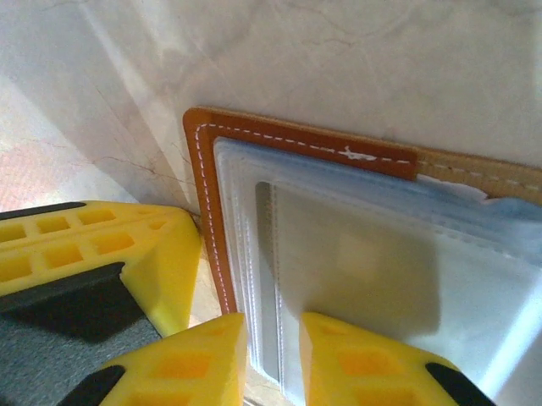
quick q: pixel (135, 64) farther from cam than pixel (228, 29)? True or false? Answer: True.
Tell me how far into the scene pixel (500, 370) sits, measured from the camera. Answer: Approximately 67 mm.
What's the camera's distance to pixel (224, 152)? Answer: Approximately 83 mm.
